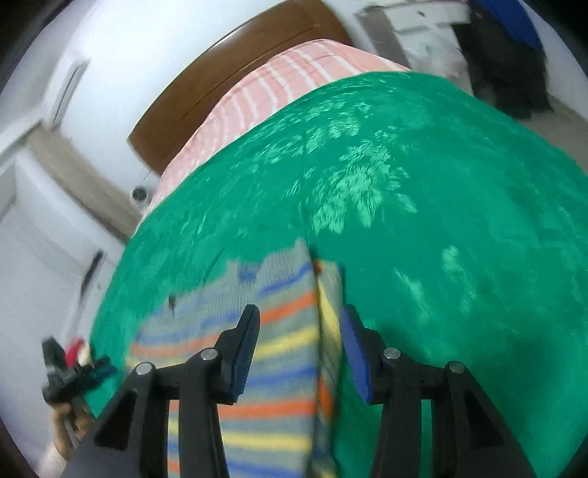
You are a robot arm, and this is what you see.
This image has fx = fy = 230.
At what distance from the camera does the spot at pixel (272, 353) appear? 16.3 centimetres.
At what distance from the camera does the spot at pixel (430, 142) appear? 21.0 centimetres.
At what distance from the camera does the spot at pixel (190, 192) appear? 68.5 centimetres.
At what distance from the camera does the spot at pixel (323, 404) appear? 12.5 centimetres.
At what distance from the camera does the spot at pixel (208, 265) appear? 33.0 centimetres.
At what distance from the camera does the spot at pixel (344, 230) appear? 21.4 centimetres.
